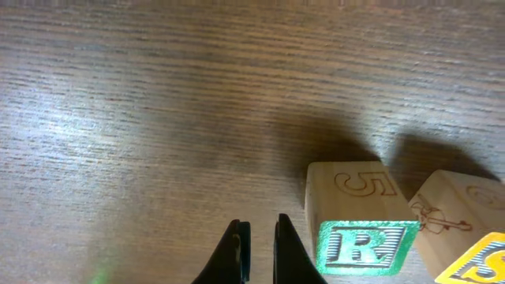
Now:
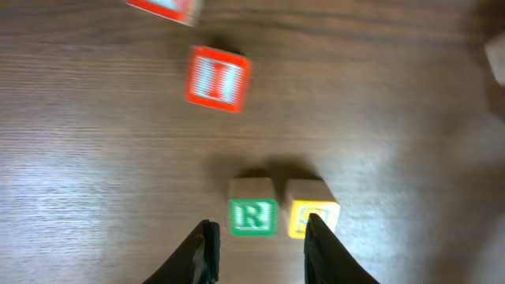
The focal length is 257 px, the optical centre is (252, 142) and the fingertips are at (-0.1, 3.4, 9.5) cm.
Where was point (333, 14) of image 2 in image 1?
out of view
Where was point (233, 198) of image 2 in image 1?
[327, 215]
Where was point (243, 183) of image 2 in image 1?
[334, 170]
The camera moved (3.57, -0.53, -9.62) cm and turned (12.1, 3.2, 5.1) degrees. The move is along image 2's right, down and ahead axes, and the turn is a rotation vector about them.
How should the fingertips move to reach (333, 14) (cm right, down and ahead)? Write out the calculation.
In image 1: out of view, so can't triangulate
Depth by eye ~ 15.7 cm
Right of the camera = (x - centre x) * depth / focal length = (333 - 252) * 15.7 / 257 = 4.9 cm
Down from the camera = (y - centre y) * depth / focal length = (14 - 142) * 15.7 / 257 = -7.8 cm
From the fingertips = (right, down, depth) - fingertips = (4.9, -7.8, 15.7) - (-0.1, 3.4, 9.5) = (5.0, -11.2, 6.2) cm
If I closed now, would that point be between the fingertips? no
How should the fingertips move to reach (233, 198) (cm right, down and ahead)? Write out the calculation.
In image 1: (327, 215)
Lens distortion: small
Without the rotation = (327, 215) rotated by (-12.1, -3.2, -5.1) degrees = (326, 269)
Parallax in x = 326 - 233 = 93 px
Pixels from centre = 326 - 252 = 74 px
Depth = (focal length * move right - pixels from centre * move ahead) / parallax = (257 * 3.57 - 74 * (-9.62)) / 93 = (917.49 - (-711.88)) / 93 = 1629.37 / 93 = 17.5 cm
Right of the camera = (x - centre x) * depth / focal length = (233 - 252) * 17.5 / 257 = -1.3 cm
Down from the camera = (y - centre y) * depth / focal length = (198 - 142) * 17.5 / 257 = 3.8 cm
From the fingertips = (right, down, depth) - fingertips = (-1.3, 3.8, 17.5) - (-0.1, 3.4, 9.5) = (-1.2, 0.4, 8.0) cm
If I closed now, would that point be between the fingertips? no
